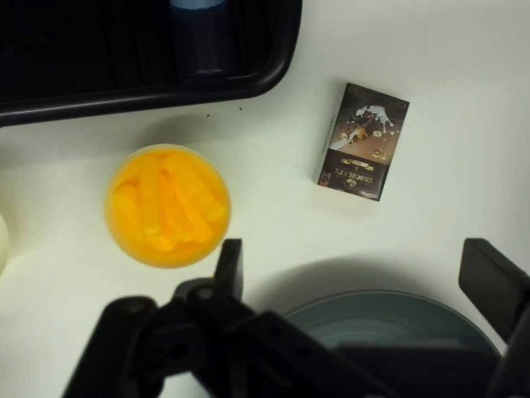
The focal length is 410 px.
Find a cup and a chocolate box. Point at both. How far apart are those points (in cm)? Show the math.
Cup: pixel (168, 207), depth ≈ 25.6 cm
Chocolate box: pixel (364, 144), depth ≈ 29.4 cm
Offset across the image ≈ 14.0 cm
Depth offset = 29.4 - 25.6 = 3.8 cm
Distance = √(offset across the image² + depth offset²) = √(14.0² + 3.8²) = 14.5 cm
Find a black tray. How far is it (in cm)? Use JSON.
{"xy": [137, 94], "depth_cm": 25.2}
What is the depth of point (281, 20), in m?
0.260
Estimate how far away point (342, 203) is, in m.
0.320
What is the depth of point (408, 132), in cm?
31.6
